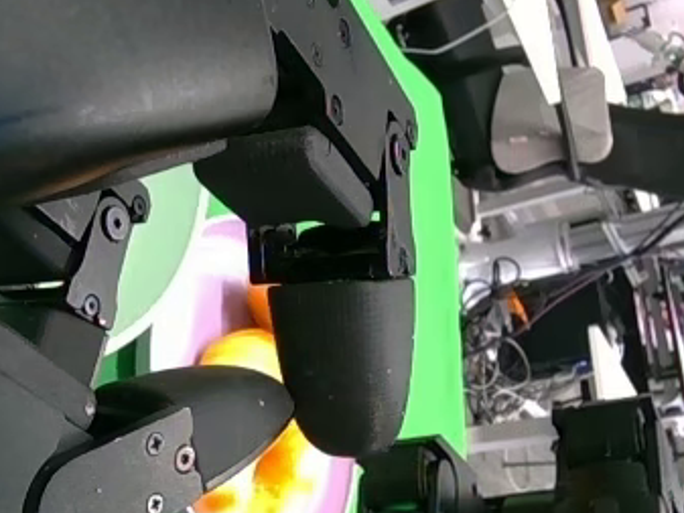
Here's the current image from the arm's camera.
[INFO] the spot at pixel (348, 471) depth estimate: 0.48m
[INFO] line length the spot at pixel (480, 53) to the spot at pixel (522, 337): 1.53m
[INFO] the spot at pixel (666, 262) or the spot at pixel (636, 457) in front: the spot at pixel (636, 457)
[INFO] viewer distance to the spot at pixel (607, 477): 0.23m
